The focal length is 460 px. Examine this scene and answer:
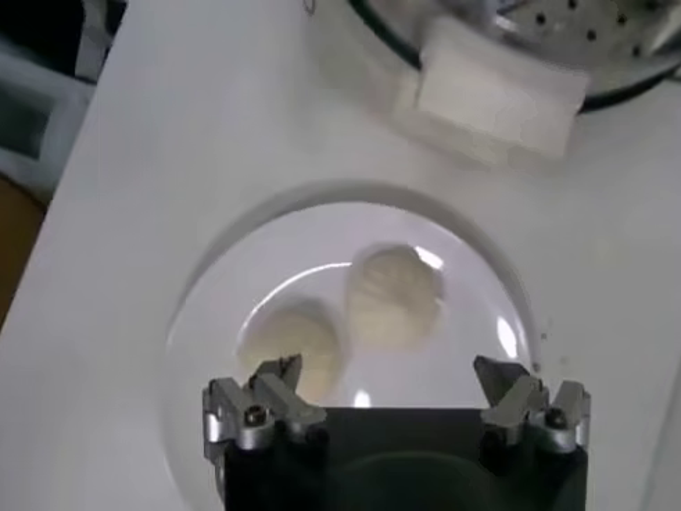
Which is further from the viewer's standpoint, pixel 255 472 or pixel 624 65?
pixel 624 65

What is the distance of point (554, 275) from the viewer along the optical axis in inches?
16.69

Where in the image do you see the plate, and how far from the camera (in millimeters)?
[218, 300], 376 millimeters

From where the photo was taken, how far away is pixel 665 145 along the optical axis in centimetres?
44.1

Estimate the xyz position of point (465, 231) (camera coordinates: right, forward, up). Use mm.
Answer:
(116, 418, 22)

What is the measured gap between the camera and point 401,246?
0.397 m

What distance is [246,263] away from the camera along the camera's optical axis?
1.241ft

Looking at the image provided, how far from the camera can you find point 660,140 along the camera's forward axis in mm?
440

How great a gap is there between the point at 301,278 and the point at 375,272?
64 mm

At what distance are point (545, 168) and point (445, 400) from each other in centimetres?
23.7

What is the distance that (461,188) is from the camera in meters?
0.420

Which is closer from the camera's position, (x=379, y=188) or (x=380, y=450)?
(x=380, y=450)

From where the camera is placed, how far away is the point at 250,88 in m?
0.408

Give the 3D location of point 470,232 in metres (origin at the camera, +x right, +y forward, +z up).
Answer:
(0.121, 0.419, 0.021)

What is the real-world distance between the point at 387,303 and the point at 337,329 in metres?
0.049

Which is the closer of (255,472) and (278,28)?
(255,472)

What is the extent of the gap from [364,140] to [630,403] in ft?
1.173

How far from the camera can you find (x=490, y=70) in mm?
217
